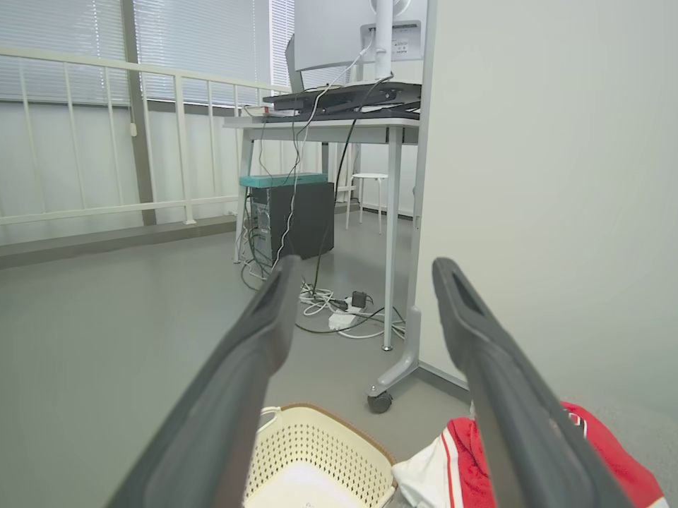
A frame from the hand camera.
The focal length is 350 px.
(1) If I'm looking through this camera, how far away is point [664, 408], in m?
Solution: The estimated depth of point [664, 408] from the camera is 0.591m.
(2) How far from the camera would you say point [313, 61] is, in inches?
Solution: The z-distance from the camera to point [313, 61] is 55.4in.
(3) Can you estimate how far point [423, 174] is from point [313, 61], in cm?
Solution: Point [313, 61] and point [423, 174] are 85.7cm apart.
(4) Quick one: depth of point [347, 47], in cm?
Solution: The z-distance from the camera to point [347, 47] is 127.0cm.
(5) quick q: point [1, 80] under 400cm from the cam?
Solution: Yep
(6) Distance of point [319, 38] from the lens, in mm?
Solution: The camera is separated from point [319, 38] by 1336mm.
